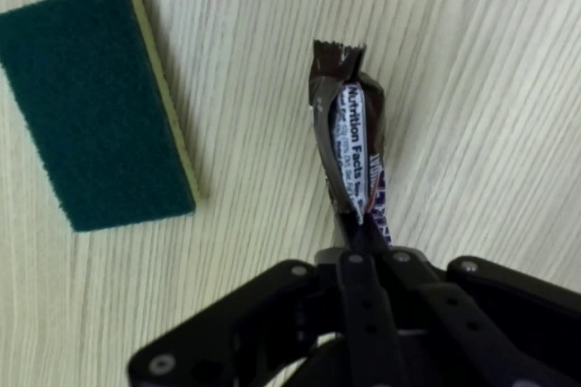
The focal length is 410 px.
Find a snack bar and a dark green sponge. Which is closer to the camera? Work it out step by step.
Snack bar: pixel (350, 140), depth: about 15.0 cm
Dark green sponge: pixel (93, 112), depth: about 19.1 cm
Depths: 15.0 < 19.1
Closer: snack bar
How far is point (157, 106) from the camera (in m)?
0.19
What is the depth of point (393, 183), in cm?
20.9
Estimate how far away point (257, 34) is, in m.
0.19
